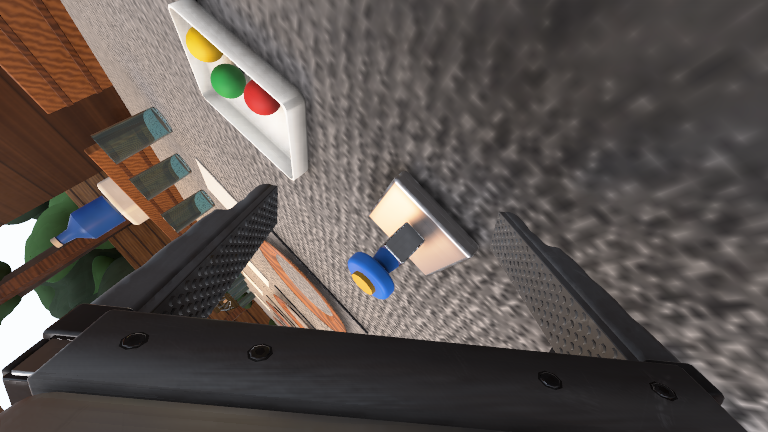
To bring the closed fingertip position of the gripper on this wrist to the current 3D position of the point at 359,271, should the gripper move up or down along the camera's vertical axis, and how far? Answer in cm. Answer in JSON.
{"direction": "down", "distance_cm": 4.5}

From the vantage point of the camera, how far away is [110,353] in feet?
0.211

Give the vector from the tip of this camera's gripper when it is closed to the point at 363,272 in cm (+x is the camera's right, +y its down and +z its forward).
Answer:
(-1.8, 4.5, 7.3)

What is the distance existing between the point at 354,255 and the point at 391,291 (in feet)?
0.139

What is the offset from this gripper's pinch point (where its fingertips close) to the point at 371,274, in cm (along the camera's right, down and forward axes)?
(-1.2, 4.5, 6.6)

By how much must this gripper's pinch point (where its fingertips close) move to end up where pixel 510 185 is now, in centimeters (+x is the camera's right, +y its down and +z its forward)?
(7.9, -2.0, 1.7)

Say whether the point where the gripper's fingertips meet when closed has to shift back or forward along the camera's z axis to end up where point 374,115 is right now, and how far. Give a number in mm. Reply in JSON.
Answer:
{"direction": "forward", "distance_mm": 68}

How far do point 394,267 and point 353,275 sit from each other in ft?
0.116

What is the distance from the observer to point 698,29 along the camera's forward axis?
12.0 cm

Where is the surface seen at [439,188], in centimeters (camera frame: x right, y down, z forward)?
(4.4, -2.2, 27.8)

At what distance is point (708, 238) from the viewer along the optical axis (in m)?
0.162

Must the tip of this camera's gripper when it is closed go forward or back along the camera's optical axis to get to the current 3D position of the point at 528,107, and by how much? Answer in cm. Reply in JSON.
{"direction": "back", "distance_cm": 2.6}

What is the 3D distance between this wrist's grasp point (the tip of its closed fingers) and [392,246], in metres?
0.093

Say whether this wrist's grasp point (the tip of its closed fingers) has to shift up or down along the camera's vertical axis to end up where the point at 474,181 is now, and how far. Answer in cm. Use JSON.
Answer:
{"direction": "up", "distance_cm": 2.5}

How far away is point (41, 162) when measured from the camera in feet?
18.283

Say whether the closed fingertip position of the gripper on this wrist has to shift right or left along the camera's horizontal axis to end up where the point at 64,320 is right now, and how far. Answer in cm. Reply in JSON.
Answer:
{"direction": "left", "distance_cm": 7.7}

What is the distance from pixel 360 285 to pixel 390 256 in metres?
0.035

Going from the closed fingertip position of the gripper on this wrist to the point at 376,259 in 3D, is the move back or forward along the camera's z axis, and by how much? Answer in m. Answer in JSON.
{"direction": "forward", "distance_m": 0.086}

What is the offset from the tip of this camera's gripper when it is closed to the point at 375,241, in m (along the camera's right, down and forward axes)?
(-0.013, 0.031, 0.230)

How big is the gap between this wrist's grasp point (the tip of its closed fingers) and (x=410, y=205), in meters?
0.084
